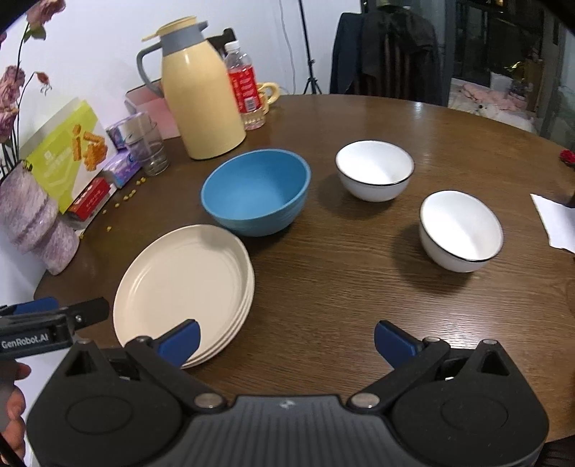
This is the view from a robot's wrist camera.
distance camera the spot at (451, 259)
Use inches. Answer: 10 in.
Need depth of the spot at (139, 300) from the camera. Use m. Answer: 0.33 m.
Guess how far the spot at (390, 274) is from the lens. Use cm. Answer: 32 cm.
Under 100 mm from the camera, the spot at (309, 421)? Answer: Yes.
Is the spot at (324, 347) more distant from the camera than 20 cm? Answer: Yes.
